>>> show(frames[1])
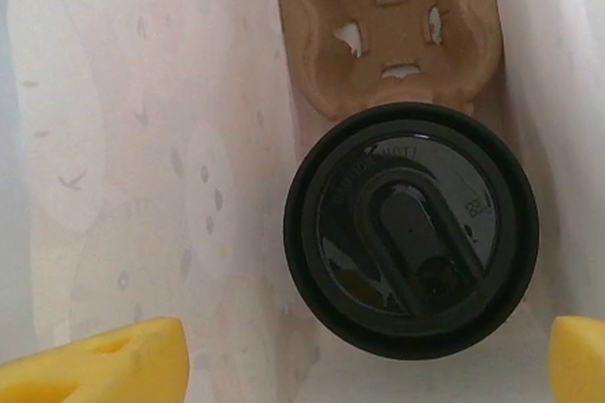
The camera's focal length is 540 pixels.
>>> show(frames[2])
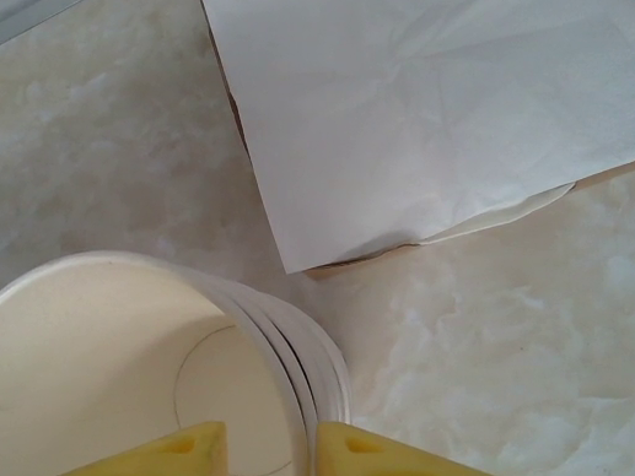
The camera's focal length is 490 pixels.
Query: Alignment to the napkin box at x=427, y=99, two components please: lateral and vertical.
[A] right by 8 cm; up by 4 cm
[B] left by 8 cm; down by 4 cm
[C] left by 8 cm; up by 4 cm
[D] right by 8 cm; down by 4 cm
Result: [A]
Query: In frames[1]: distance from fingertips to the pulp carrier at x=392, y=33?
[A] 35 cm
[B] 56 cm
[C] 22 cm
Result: [C]
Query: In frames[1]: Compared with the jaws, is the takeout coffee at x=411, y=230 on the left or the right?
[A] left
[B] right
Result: [B]
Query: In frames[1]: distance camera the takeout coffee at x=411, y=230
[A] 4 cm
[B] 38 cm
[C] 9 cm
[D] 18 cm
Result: [D]
